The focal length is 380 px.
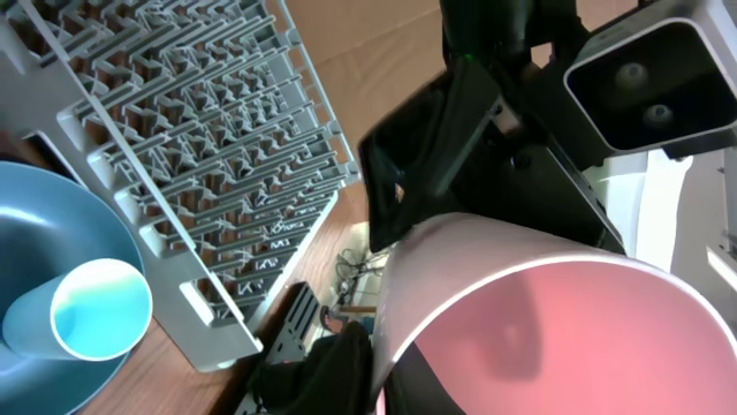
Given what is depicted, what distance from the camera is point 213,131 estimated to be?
1.835 ft

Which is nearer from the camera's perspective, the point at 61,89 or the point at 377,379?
the point at 377,379

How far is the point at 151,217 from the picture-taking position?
36.5 centimetres

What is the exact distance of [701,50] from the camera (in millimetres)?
117

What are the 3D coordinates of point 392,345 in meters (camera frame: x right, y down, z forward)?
(0.004, 0.027, 0.073)

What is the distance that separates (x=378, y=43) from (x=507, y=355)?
0.78 m

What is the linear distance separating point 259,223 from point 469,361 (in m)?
0.51

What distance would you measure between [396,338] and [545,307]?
0.07 metres

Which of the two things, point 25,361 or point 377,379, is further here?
point 25,361

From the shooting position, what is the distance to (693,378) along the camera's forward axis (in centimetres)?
8.6

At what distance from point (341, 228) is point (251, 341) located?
50.8 centimetres

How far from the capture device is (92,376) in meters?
0.31

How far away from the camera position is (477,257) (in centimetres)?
8.0

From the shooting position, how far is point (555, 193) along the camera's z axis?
163 millimetres

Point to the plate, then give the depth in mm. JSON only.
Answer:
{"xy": [46, 219], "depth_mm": 329}

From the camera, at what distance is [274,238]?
2.005 feet

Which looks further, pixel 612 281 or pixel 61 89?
pixel 61 89

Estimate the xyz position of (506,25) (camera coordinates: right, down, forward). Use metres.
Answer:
(0.073, -0.098, 0.200)
